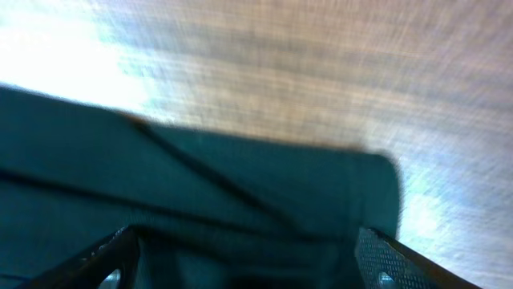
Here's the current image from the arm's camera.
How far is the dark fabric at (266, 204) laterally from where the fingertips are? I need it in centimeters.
right by 0.5
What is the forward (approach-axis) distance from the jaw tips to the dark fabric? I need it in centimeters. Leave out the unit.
2.1
